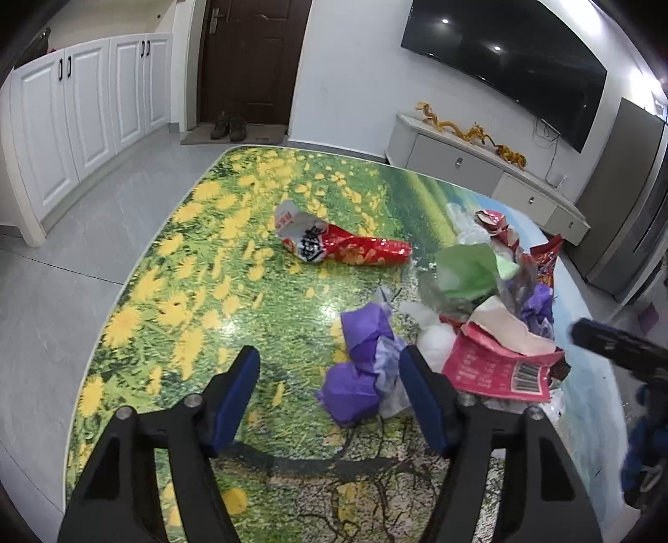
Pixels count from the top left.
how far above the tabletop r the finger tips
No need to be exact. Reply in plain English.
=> The tips are 23 millimetres up.
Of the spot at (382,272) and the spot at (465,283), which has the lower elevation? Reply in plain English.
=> It's the spot at (382,272).
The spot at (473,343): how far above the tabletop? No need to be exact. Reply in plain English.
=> It's 49 millimetres up.
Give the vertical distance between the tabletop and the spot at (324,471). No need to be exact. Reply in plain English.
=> Its height is 0 millimetres.
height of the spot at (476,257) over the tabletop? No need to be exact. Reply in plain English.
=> It's 60 millimetres up.
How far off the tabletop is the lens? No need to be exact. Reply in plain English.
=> The camera is at 143 millimetres.
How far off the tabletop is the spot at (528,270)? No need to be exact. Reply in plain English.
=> Its height is 67 millimetres.
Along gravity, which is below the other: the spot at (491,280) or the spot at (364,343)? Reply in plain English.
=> The spot at (364,343) is lower.
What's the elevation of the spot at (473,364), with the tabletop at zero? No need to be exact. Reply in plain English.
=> Its height is 41 millimetres.
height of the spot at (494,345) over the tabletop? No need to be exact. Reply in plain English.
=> It's 53 millimetres up.
